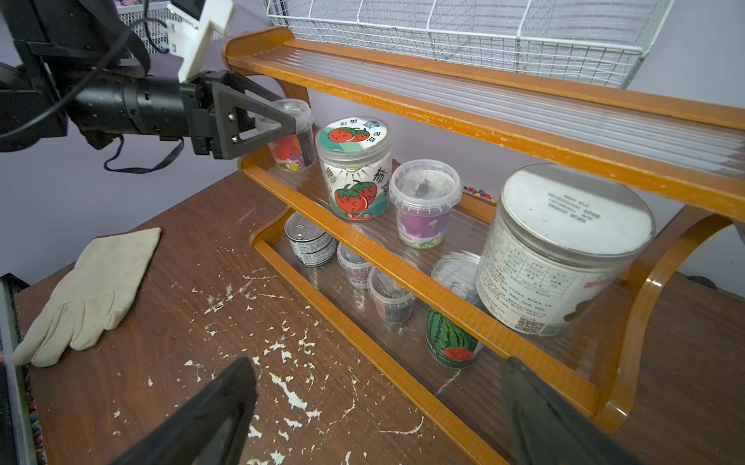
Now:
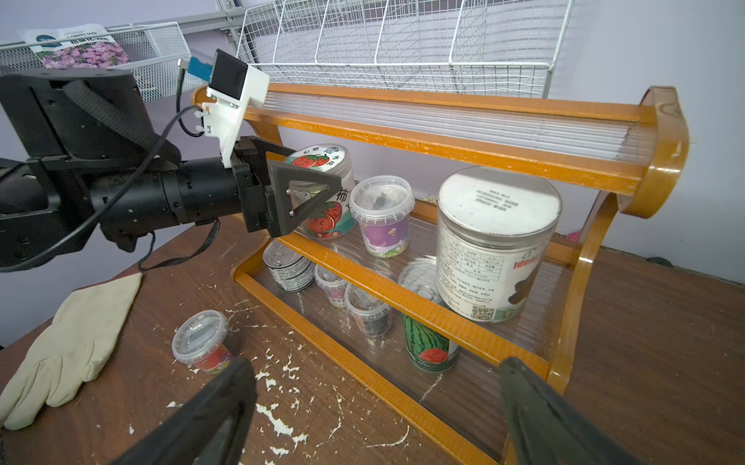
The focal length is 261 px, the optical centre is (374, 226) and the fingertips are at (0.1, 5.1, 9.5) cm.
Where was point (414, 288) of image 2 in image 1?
[448, 284]
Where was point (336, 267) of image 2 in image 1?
[364, 250]
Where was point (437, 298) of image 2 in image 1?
[473, 298]
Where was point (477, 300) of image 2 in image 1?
[528, 312]
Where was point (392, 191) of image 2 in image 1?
[435, 179]
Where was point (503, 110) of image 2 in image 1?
[576, 99]
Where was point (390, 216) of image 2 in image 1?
[435, 207]
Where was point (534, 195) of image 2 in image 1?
[619, 208]
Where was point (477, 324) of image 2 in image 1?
[519, 335]
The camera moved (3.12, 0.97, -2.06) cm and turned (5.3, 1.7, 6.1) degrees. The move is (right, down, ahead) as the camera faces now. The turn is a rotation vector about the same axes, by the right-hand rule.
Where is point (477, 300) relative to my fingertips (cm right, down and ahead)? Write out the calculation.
In image 1: (528, 312)
Lens distortion: small
With the camera's turn undone = (528, 312) rotated by (-5.3, -1.7, -6.1) degrees = (532, 321)
Parallax in x = 532 - 477 = 55 px
Pixels from centre = 532 - 374 = 158 px
Depth = (focal length * move right - pixels from centre * move ahead) / parallax = (261 * 3.12 - 158 * (-2.06)) / 55 = (814.32 - (-325.48)) / 55 = 1139.8 / 55 = 20.7 cm
Right of the camera ~ 8.2 cm
Down from the camera ~ 5.5 cm
Offset = (right, down, depth) - fingertips = (8.2, 5.5, 20.7) - (0.1, 5.1, 9.5) = (8.1, 0.4, 11.2) cm
Is that point where the fingertips would close? no
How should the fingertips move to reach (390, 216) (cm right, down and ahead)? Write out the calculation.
In image 1: (435, 207)
Lens distortion: small
With the camera's turn undone = (435, 207) rotated by (-5.3, -1.7, -6.1) degrees = (426, 225)
Parallax in x = 426 - 390 = 36 px
Pixels from centre = 426 - 374 = 52 px
Depth = (focal length * move right - pixels from centre * move ahead) / parallax = (261 * 3.12 - 52 * (-2.06)) / 36 = (814.32 - (-107.12)) / 36 = 921.44 / 36 = 25.6 cm
Right of the camera = (x - centre x) * depth / focal length = (390 - 374) * 25.6 / 261 = 1.6 cm
Down from the camera = (y - centre y) * depth / focal length = (216 - 226) * 25.6 / 261 = -1.0 cm
Offset = (right, down, depth) - fingertips = (1.6, -1.0, 25.6) - (0.1, 5.1, 9.5) = (1.5, -6.1, 16.1) cm
Is that point where the fingertips would close? no
